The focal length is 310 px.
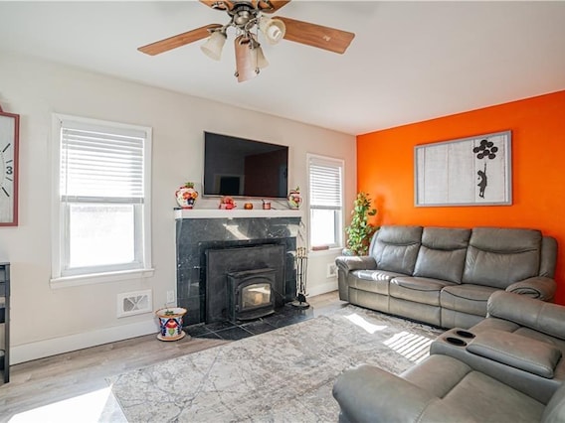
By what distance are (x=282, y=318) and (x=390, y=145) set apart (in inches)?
128

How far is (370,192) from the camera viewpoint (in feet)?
17.9

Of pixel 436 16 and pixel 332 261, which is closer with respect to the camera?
pixel 436 16

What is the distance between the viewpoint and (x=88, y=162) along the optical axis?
117 inches

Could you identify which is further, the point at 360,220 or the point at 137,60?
the point at 360,220

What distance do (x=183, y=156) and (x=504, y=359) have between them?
3284 mm

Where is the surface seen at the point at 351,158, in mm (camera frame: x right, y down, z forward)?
(1216, -942, 5622)

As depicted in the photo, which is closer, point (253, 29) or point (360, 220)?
point (253, 29)

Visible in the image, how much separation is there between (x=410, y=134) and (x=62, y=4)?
4.49 meters

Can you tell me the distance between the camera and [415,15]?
2.22 metres

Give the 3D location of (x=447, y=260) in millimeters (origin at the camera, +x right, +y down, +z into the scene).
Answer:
(2020, 606, 3955)

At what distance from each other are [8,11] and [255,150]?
8.50ft

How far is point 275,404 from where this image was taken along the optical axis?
6.90ft

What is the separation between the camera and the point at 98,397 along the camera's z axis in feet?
7.03

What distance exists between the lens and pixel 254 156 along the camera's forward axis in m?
4.09

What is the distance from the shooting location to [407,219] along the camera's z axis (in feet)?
16.3

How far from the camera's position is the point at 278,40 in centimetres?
176

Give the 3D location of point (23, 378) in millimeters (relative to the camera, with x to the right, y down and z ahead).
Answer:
(-2010, 1299, 2363)

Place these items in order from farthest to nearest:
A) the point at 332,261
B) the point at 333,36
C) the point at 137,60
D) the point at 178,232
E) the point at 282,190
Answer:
the point at 332,261, the point at 282,190, the point at 178,232, the point at 137,60, the point at 333,36

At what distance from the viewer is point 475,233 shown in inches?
154

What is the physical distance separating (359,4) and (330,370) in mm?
2711

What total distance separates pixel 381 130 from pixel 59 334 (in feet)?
16.8

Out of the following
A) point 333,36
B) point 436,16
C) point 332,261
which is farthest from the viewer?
point 332,261
